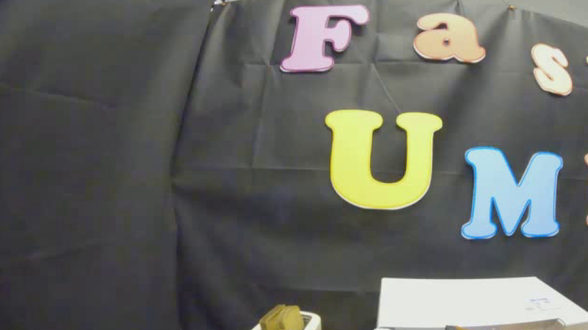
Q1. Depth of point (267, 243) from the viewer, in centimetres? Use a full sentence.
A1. In camera coordinates, point (267, 243) has a depth of 87.0 cm.

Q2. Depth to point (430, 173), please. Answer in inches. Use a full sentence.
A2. Looking through the camera, point (430, 173) is about 32.1 in away.

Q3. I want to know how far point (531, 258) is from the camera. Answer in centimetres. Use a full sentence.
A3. From the viewpoint of this photo, point (531, 258) is 68.5 cm away.

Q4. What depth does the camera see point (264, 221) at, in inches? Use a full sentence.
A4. The camera sees point (264, 221) at a depth of 34.6 in.

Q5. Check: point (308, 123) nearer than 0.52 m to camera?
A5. No.

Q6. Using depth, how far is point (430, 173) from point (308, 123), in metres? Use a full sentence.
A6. The 3D distance between point (430, 173) and point (308, 123) comes to 0.412 m.

